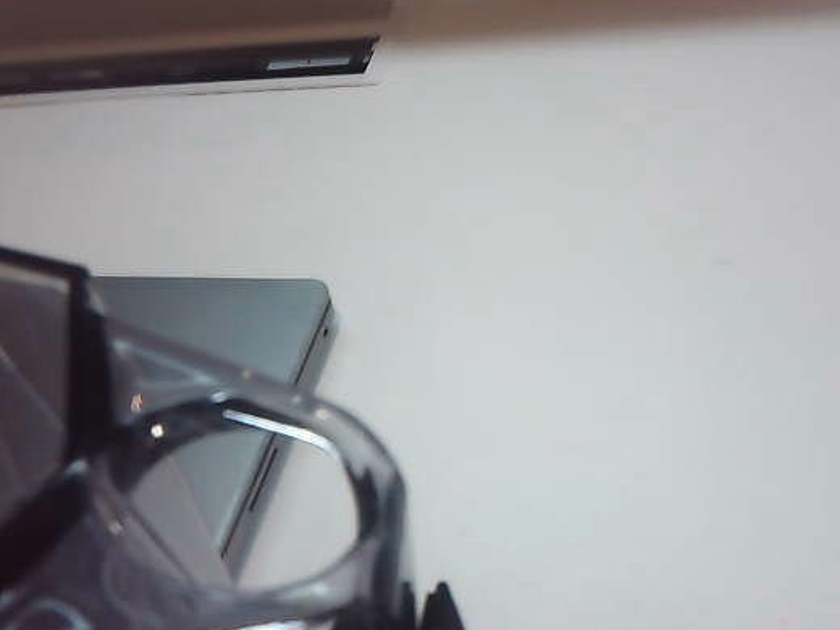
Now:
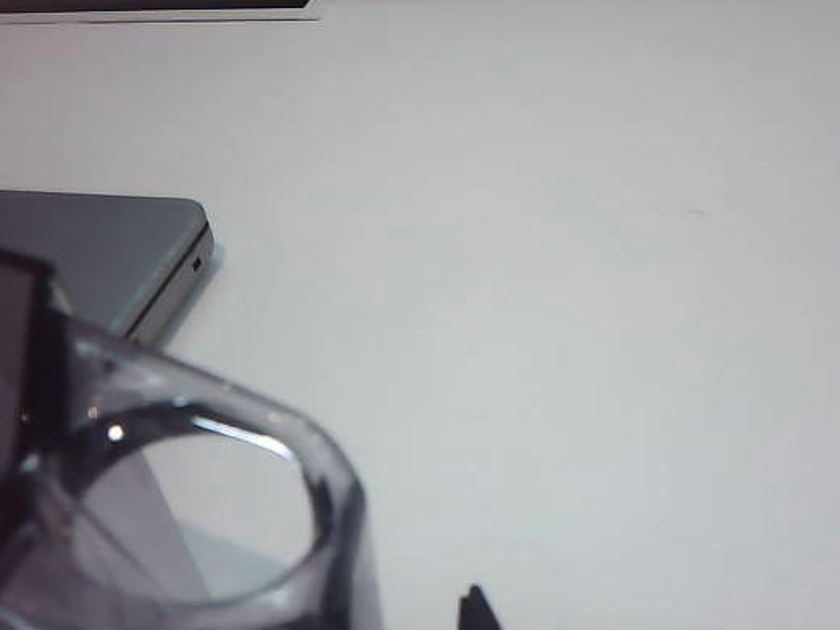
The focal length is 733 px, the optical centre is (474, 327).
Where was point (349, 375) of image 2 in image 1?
[460, 423]
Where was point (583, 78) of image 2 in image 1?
[621, 135]
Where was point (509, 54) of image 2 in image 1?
[553, 112]
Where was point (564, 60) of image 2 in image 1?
[602, 117]
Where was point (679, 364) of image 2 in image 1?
[723, 403]
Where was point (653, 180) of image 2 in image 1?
[690, 235]
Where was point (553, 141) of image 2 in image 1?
[600, 200]
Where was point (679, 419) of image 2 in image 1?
[726, 450]
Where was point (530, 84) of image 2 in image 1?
[575, 144]
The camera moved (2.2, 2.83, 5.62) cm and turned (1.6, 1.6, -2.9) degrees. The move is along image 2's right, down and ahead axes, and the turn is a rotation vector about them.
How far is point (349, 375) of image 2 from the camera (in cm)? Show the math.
In image 1: (460, 423)
Lens distortion: small
With the camera's turn undone = (460, 423) rotated by (-1.6, -1.6, 2.9) degrees = (434, 443)
Shift in x = 434 - 349 = 85 px
Pixels from centre = 434 - 474 = -40 px
Depth = (focal length · move right - pixels from centre · move ahead) / shift = (733 · 2.2 - (-40) · 5.62) / 85 = (1612.6 - (-224.8)) / 85 = 1837.4 / 85 = 21.6 cm
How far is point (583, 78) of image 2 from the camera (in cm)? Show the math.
In image 1: (621, 135)
Lens distortion: small
With the camera's turn undone = (621, 135) rotated by (-1.6, -1.6, 2.9) degrees = (608, 165)
Shift in y = 165 - 78 = 87 px
Pixels from centre = 165 - 327 = -162 px
Depth = (focal length · move down - pixels from centre · move ahead) / shift = (733 · 2.83 - (-162) · 5.62) / 87 = (2074.39 - (-910.44)) / 87 = 2984.83 / 87 = 34.3 cm
